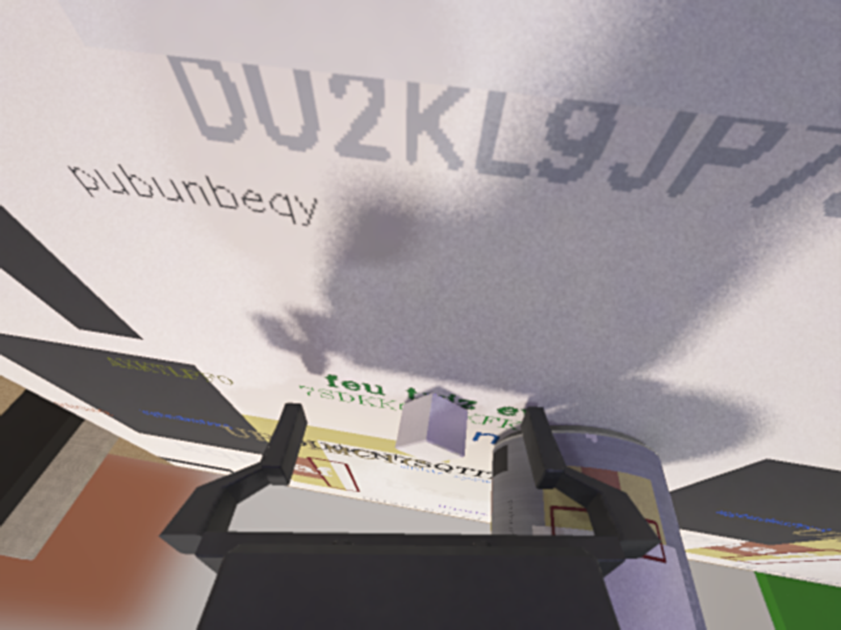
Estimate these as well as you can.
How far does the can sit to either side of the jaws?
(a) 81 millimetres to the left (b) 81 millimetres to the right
b
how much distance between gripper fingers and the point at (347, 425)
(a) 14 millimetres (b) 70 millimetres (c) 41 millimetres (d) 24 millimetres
b
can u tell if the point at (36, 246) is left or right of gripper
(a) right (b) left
b
